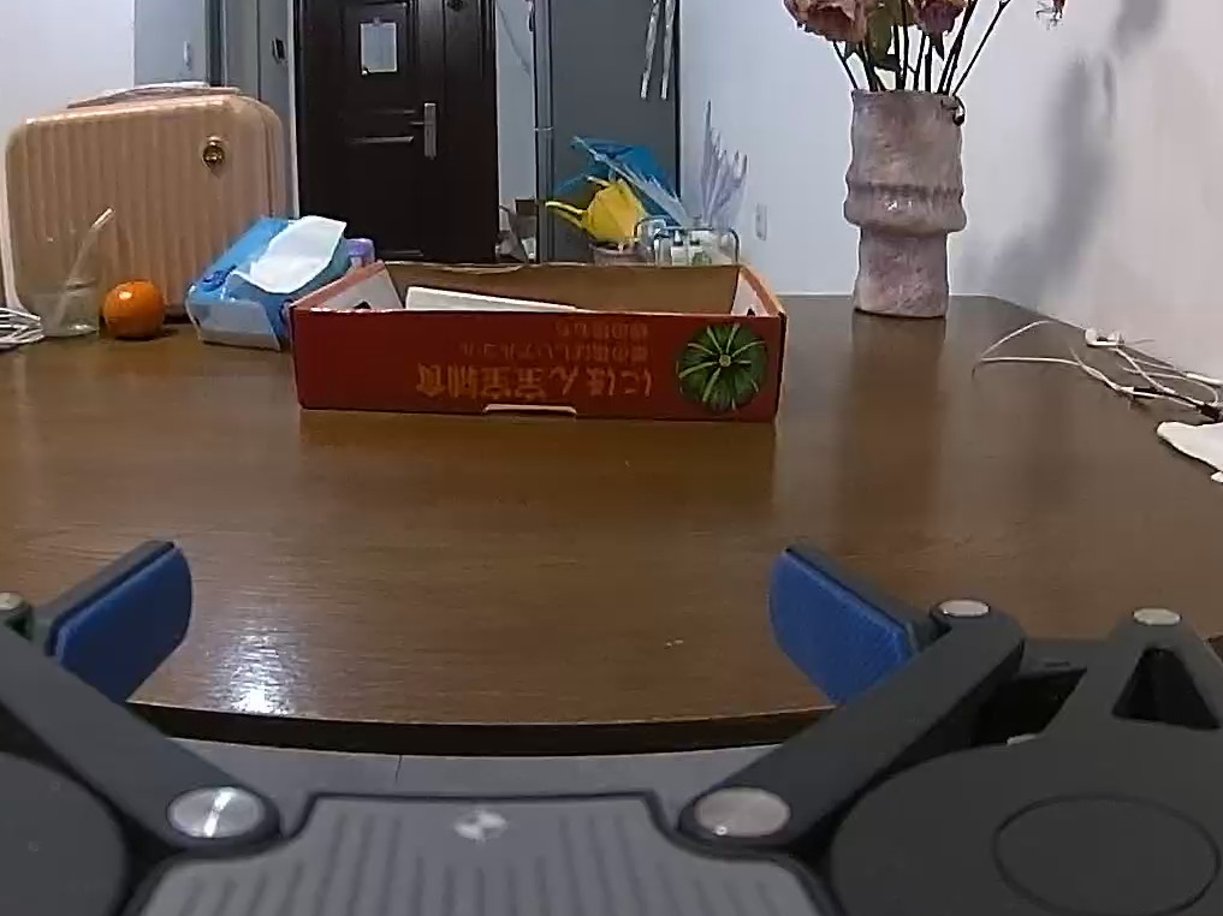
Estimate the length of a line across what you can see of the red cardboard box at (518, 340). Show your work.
Physical size ~ 32.6 cm
Endpoints: (292, 338), (783, 344)
Size in pixels = sqrt((783 - 292)**2 + (344 - 338)**2) = 491 px
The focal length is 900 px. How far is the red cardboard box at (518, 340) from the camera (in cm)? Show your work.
Depth = focal length * physical size / size in pixels = 900 * 32.6 / 491 = 59.8 cm
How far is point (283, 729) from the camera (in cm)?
27.9
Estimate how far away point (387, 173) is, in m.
5.214
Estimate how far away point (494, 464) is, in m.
0.511
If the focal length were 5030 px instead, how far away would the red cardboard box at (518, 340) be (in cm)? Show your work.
Depth = focal length * physical size / size in pixels = 5030 * 32.6 / 491 = 334.0 cm
